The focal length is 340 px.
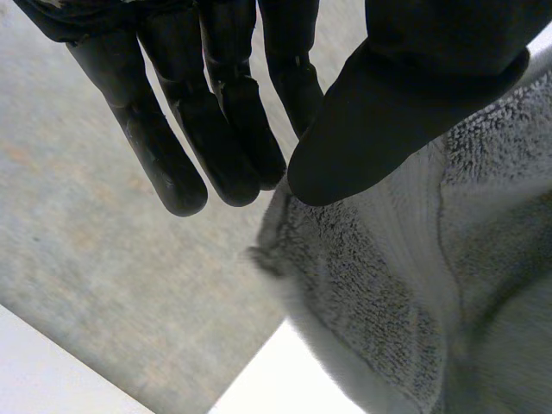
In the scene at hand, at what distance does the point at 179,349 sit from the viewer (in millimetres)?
675

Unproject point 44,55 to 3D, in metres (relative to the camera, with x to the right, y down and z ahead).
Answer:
(-0.420, -0.279, 0.607)

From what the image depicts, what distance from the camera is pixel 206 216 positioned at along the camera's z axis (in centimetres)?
67.6

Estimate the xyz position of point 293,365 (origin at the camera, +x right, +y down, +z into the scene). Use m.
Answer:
(0.030, 0.275, 0.597)

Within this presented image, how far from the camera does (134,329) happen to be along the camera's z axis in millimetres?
656

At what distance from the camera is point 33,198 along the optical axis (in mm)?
610

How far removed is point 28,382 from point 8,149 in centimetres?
39.5

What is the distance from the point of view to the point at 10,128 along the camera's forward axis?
0.599m

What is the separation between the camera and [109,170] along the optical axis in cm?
63.5

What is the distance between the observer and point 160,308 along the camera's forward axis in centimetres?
66.4

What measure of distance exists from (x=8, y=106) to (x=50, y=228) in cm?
22.9

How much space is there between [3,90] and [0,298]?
373mm

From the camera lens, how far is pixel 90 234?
2.074 feet

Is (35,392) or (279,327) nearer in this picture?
(35,392)

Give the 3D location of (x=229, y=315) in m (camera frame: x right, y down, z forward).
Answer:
(-0.096, 0.216, 0.692)

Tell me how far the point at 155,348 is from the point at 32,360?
0.656ft

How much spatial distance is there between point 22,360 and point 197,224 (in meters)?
0.356

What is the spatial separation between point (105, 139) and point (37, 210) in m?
0.177

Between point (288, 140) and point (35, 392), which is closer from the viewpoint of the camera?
point (35, 392)

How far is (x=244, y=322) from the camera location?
69.9cm
